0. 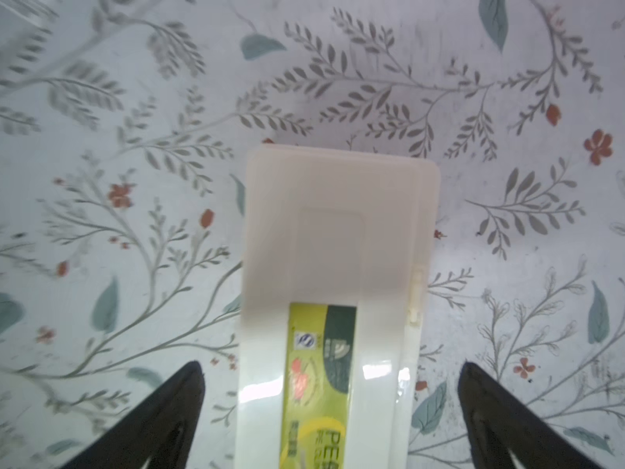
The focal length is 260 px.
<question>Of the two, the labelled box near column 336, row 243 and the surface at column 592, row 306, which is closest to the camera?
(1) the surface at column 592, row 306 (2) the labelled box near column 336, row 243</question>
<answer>2</answer>
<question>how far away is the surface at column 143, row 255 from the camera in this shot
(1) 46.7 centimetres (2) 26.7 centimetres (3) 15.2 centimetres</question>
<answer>3</answer>
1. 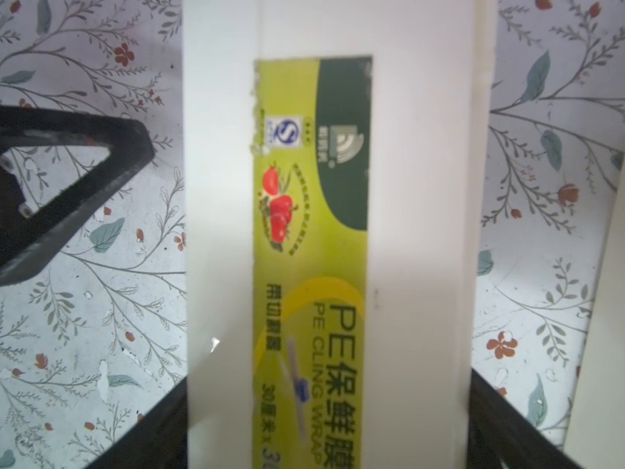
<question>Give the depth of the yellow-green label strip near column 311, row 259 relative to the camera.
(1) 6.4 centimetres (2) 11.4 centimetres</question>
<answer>1</answer>
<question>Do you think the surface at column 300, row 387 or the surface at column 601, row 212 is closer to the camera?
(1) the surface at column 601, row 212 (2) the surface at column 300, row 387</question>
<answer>2</answer>
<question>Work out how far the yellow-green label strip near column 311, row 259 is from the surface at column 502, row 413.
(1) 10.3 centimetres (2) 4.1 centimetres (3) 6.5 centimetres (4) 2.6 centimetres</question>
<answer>3</answer>
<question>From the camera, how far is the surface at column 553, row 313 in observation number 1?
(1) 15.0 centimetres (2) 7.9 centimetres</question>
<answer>1</answer>
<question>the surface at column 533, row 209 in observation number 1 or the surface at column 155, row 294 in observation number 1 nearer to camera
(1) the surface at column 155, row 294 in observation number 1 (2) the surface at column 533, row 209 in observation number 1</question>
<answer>2</answer>
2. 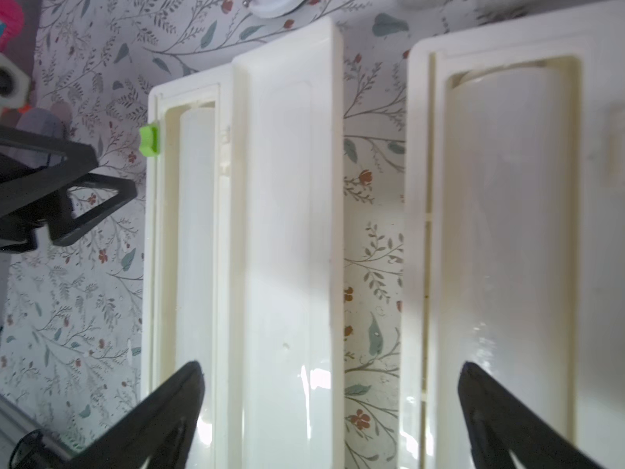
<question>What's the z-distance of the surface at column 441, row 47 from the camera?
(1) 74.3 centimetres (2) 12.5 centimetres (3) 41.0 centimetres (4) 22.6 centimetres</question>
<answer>2</answer>
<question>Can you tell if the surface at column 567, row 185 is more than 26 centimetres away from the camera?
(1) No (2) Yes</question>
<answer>1</answer>
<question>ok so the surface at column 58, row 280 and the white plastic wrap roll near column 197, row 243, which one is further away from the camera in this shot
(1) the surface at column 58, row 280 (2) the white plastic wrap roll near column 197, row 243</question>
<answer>1</answer>
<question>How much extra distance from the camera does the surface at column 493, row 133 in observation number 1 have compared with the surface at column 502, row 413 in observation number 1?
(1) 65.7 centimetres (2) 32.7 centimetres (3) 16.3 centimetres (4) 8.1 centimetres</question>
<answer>4</answer>
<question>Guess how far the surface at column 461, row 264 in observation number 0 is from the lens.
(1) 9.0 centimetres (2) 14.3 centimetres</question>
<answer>2</answer>
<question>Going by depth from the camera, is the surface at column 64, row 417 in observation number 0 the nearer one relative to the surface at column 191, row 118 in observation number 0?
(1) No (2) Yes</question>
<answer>1</answer>
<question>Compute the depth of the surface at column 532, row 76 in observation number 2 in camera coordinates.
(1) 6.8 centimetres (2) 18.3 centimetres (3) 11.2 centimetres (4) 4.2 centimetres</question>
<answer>3</answer>
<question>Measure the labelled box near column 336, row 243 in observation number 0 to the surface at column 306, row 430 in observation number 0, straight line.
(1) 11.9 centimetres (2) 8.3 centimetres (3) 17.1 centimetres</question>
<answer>2</answer>
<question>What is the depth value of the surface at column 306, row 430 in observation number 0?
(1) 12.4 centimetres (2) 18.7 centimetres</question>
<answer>1</answer>
